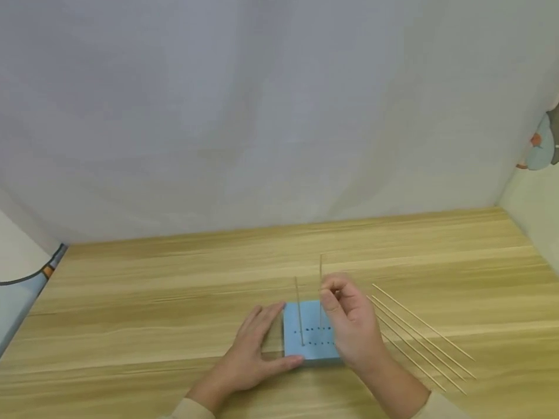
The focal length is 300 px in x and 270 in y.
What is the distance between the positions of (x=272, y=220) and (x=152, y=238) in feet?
0.938

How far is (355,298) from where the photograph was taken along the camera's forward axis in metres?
0.356

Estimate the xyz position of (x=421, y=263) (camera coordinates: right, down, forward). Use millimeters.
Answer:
(275, 116, 564)

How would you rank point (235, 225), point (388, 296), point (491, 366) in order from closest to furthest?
point (491, 366)
point (388, 296)
point (235, 225)

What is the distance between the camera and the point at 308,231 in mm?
664

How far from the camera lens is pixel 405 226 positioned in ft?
2.089

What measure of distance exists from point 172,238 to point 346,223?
0.401 metres

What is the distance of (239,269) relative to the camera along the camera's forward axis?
2.005 feet

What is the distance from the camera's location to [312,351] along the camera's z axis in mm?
445

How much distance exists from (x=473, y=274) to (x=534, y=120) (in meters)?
0.336

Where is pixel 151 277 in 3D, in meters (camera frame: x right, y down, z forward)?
(-0.263, 0.155, 0.634)

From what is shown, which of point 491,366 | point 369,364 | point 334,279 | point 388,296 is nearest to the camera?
point 369,364

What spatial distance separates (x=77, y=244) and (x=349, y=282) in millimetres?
664

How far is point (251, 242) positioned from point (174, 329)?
0.755 feet

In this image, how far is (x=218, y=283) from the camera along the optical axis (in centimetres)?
59.8

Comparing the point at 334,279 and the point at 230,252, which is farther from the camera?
the point at 230,252

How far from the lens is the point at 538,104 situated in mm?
511

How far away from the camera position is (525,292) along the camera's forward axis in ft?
1.651

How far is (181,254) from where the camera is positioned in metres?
0.666

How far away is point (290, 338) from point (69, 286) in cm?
48.6

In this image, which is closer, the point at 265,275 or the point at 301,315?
the point at 301,315

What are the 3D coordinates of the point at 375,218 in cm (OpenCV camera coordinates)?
(21.8, 2.1, 66.6)

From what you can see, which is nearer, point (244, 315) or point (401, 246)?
point (244, 315)
